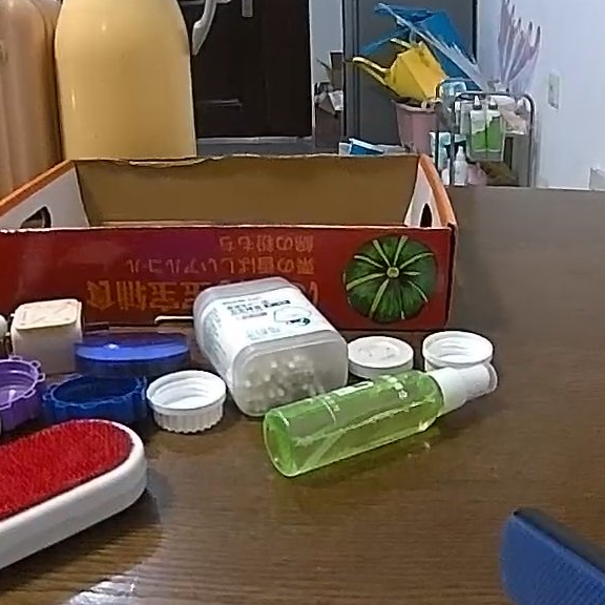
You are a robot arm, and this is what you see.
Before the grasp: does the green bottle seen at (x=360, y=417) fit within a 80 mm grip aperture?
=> yes
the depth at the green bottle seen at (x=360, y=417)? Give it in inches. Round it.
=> 14 in
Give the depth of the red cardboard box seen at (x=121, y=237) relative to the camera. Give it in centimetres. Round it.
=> 50 cm
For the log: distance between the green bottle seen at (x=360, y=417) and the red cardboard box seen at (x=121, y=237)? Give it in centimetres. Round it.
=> 22 cm
